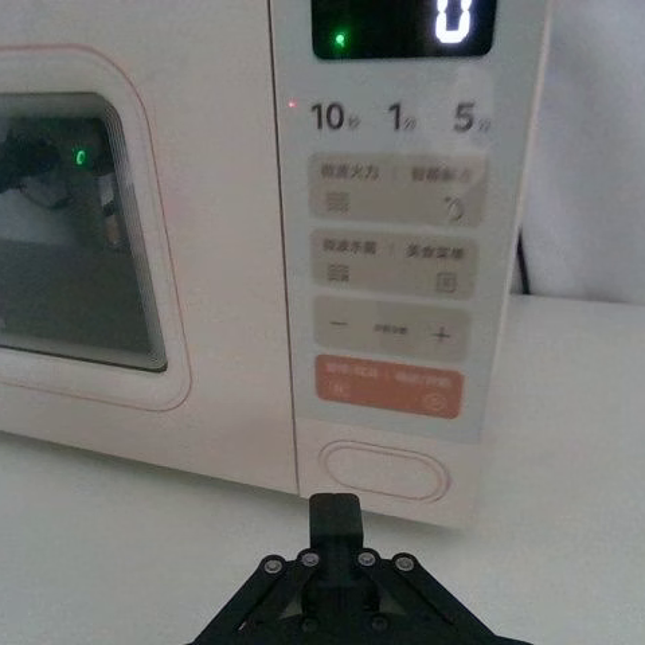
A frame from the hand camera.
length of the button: 5.9 cm.
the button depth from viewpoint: 23.5 cm.
